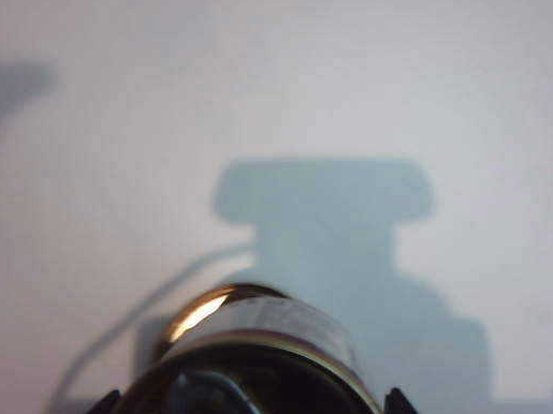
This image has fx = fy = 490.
held can (x, y) - column 256, row 382
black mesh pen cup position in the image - not visible
